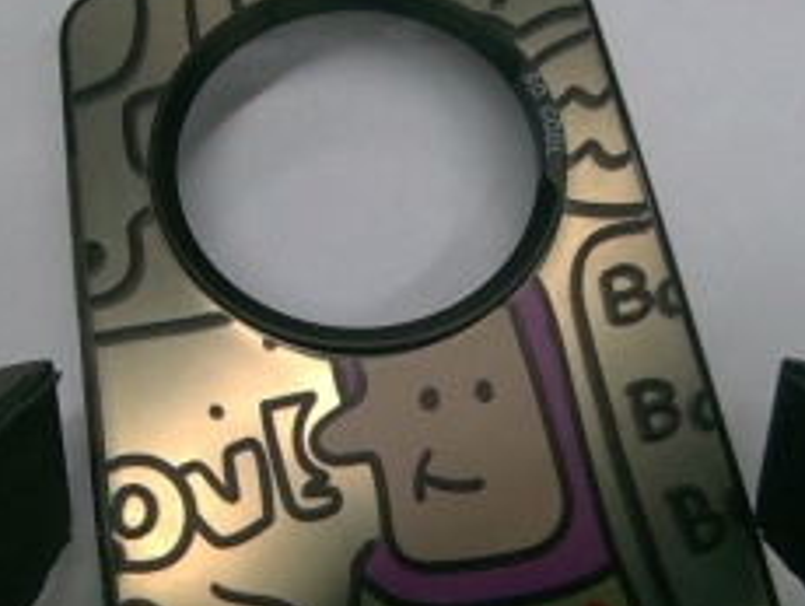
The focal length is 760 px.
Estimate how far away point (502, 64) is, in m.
0.11
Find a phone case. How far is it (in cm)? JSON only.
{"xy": [428, 527], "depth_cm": 9.1}
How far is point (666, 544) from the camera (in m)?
0.09
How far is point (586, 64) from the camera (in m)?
0.11
